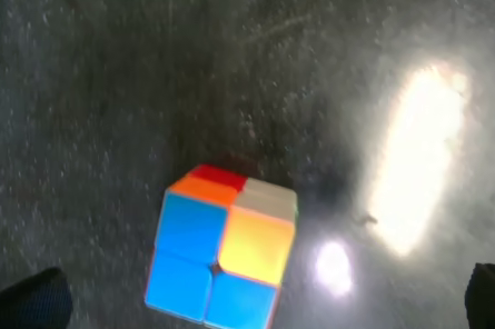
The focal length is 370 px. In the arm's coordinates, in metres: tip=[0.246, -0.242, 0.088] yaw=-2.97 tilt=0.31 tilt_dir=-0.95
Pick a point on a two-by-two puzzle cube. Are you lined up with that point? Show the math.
Two-by-two puzzle cube: pixel (227, 221)
Where the gripper would land: (260, 225)
Gap right in the image: about -0.012 m
Gap up in the image: about 0.000 m
Image right, in the arm's axes = (cos(yaw), sin(yaw)) = (cos(-2.97), sin(-2.97)) = (-0.985, -0.171)
Image up, in the arm's axes = (-sin(yaw), cos(yaw)) = (0.171, -0.985)
Move = gap right * image right + gap up * image up = -0.012 * (-0.985, -0.171) + 0.000 * (0.171, -0.985) = (0.012, 0.002) m
New position = tip + move = (0.246, -0.242) + (0.012, 0.002) = (0.258, -0.240) m
Length of the move = sqrt(0.012^2 + 0.002^2) = 0.012 m
Lined up (within 0.02 m)? 0.012 < 0.02, so yes
